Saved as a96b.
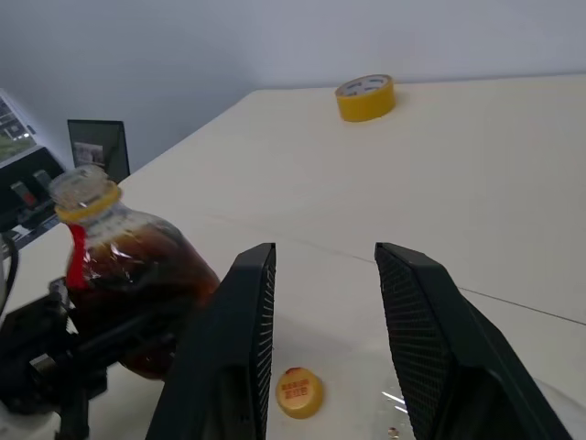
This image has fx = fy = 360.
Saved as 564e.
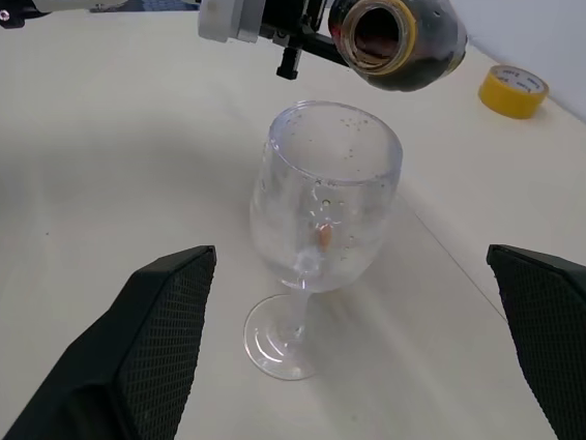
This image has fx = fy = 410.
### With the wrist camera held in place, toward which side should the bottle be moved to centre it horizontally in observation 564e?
Left.

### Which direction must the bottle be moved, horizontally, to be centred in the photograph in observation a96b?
Right.

